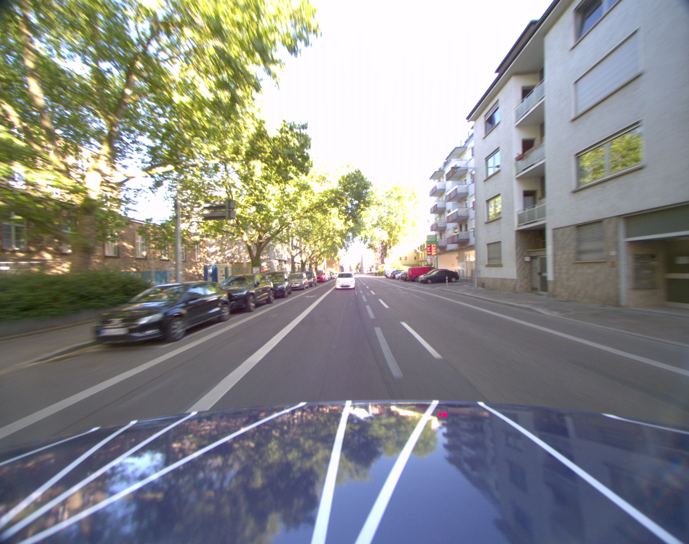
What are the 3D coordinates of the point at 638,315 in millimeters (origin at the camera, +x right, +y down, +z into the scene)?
(9189, 1369, 7863)

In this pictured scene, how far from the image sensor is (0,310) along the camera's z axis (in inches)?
249

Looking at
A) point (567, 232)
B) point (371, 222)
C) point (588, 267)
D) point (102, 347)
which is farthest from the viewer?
point (371, 222)

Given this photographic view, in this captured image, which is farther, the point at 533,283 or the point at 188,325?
the point at 533,283

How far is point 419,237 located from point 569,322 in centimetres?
6893

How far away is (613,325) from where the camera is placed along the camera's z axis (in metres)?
7.25

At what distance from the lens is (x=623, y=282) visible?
27.8 feet

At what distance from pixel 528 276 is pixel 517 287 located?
0.85 m

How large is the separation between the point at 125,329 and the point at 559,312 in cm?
1311

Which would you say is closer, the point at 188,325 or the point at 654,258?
the point at 188,325

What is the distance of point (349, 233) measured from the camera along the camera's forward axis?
43847 millimetres

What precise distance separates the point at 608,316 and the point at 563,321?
1456mm

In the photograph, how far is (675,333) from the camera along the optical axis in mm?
6159

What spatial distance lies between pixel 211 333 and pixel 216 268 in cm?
2001

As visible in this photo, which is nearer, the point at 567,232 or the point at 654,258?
the point at 654,258

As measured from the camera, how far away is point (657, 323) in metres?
7.06

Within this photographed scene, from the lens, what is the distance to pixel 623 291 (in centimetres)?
847

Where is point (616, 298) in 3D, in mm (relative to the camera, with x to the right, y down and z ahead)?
(9278, 905, 8587)

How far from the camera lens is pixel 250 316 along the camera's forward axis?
1055 centimetres

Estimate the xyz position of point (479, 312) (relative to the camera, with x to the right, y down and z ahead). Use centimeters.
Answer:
(534, 158, 1009)

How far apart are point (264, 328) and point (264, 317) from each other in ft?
7.04

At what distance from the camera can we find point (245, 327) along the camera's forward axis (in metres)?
8.34

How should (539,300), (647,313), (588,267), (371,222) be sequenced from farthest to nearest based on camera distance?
(371,222) → (539,300) → (588,267) → (647,313)
